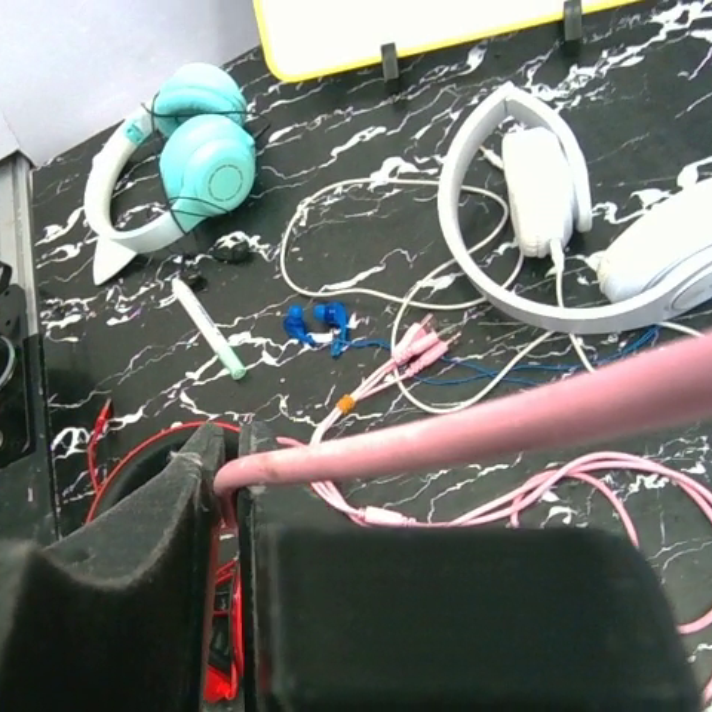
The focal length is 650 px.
jaw tip to the white pen near [208, 330] distance (centimetres): 39
